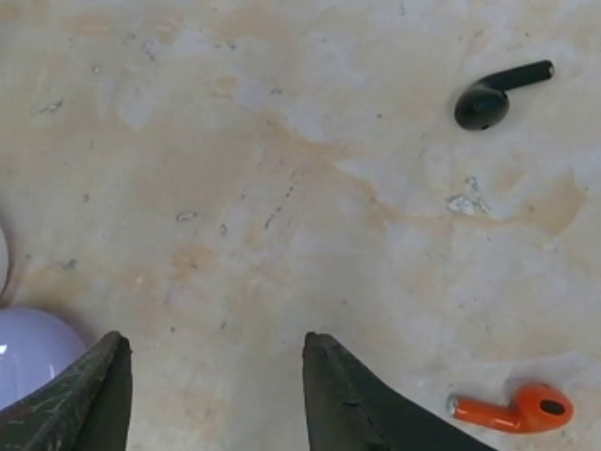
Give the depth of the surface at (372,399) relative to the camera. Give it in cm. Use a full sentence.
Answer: The surface at (372,399) sits 10.4 centimetres from the camera.
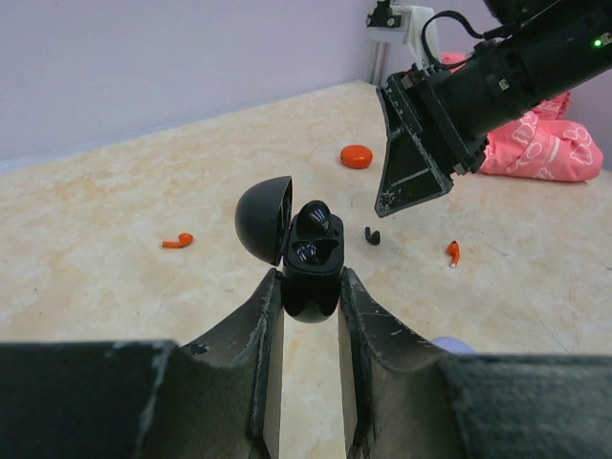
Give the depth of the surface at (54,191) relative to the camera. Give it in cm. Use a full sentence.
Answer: The surface at (54,191) sits 46.5 centimetres from the camera.
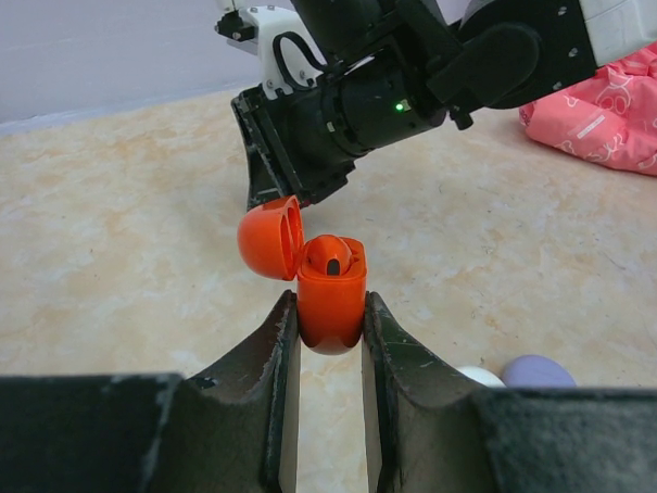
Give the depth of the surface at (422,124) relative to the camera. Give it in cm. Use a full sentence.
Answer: The surface at (422,124) sits 26.2 centimetres from the camera.
